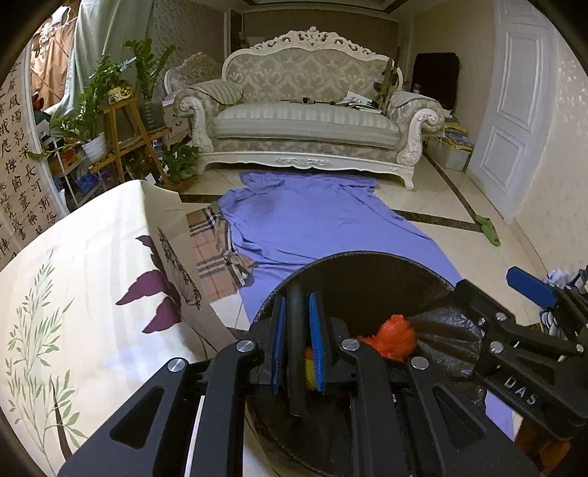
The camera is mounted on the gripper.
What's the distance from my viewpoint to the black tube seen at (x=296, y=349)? 98mm
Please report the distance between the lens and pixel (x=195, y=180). 1472mm
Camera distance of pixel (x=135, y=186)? 277mm
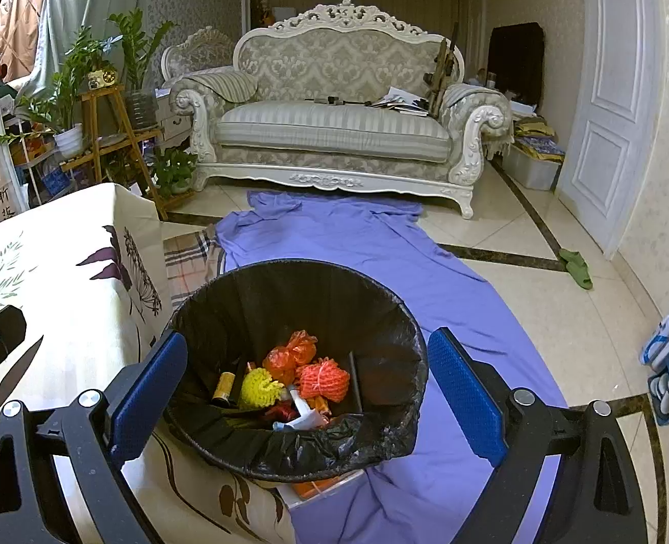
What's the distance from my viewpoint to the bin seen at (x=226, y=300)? 376mm
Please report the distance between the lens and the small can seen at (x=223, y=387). 363mm
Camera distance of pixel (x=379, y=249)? 1362mm
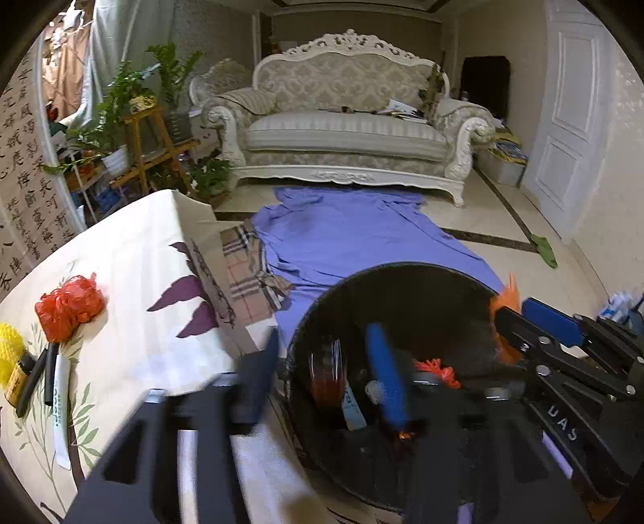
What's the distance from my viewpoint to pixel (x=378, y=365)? 87mm
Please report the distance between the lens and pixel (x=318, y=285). 992mm
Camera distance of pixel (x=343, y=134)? 1260mm
